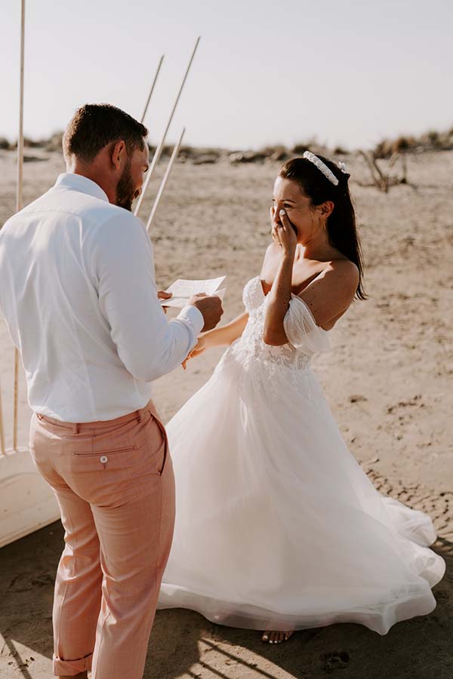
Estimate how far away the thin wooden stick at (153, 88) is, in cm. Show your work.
Opposite edges: (163, 54), (141, 122)
Real span ≈ 33.1 cm
Span in the image = √((163 - 141)² + (122 - 54)²) = 71 px
Focal length ≈ 700 px
Depth = focal length × real span / span in the image = 700 × 33.1 / 71 = 326.3 cm
